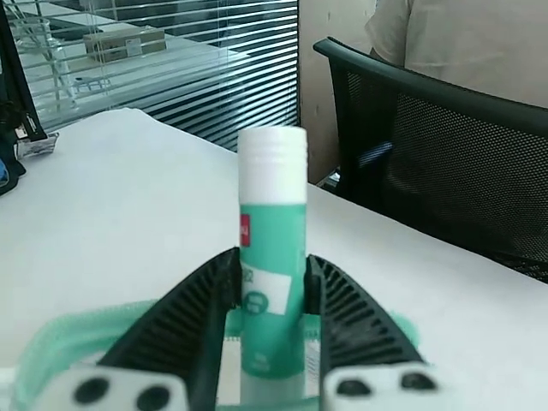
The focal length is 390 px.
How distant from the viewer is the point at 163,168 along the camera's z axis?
1.938ft

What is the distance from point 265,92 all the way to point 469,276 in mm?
841

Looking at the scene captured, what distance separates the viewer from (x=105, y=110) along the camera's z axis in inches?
32.25

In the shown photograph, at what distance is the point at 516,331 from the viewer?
0.382 m

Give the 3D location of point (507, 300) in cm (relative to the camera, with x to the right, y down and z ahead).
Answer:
(23.8, 10.1, 41.3)

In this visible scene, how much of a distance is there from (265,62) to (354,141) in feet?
1.768

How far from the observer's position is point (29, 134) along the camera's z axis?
1.686 feet

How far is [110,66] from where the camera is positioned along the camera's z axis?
2.615ft

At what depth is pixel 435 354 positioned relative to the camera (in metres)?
0.357

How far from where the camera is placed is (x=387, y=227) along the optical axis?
50.2 centimetres

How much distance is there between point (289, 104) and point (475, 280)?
89.4 centimetres

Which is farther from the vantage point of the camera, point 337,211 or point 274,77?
point 274,77

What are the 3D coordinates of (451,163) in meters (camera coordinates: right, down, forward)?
(0.237, -0.059, 0.548)

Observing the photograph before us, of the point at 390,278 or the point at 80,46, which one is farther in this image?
the point at 80,46

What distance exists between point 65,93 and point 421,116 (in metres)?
0.658

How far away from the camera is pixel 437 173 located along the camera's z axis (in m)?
0.575

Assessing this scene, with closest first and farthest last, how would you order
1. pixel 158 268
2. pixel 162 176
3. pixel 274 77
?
pixel 158 268 < pixel 162 176 < pixel 274 77

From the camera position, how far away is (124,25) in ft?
2.545

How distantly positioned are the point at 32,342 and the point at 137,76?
25.93 inches

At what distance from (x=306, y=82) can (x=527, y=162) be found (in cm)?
78.3

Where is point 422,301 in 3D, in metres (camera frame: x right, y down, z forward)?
(0.146, 0.101, 0.406)

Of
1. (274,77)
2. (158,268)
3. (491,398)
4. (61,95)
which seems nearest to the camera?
(491,398)

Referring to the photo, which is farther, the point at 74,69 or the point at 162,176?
the point at 74,69
